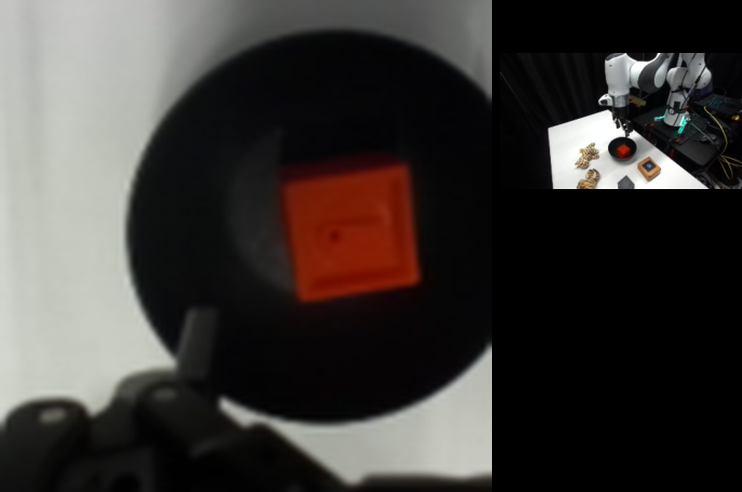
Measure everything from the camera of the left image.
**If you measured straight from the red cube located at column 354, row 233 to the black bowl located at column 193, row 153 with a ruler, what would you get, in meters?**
0.082 m

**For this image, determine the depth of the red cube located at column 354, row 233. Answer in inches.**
10.7 in

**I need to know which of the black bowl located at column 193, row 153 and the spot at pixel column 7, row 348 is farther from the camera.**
the spot at pixel column 7, row 348

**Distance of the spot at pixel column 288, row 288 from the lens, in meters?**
0.322 m

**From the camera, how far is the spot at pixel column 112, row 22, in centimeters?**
29.5 cm

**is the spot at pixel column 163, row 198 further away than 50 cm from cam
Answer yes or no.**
no

